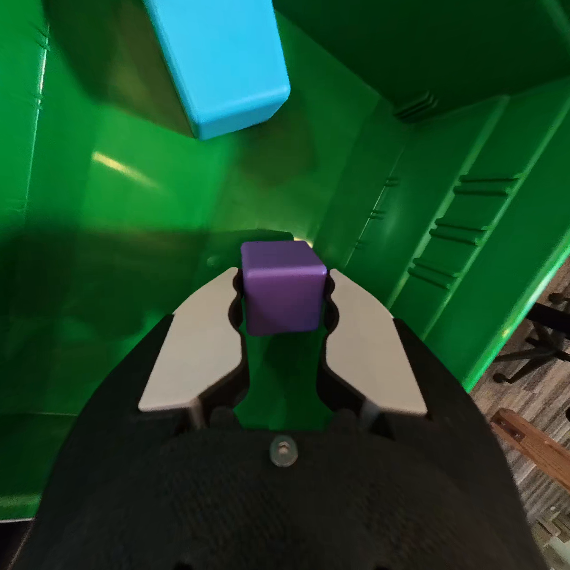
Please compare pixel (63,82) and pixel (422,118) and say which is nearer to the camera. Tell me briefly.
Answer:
Pixel (63,82).
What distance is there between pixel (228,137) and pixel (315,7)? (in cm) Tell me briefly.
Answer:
It's about 6.7 centimetres.
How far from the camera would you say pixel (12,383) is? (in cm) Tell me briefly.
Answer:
It's 14.3 centimetres away.
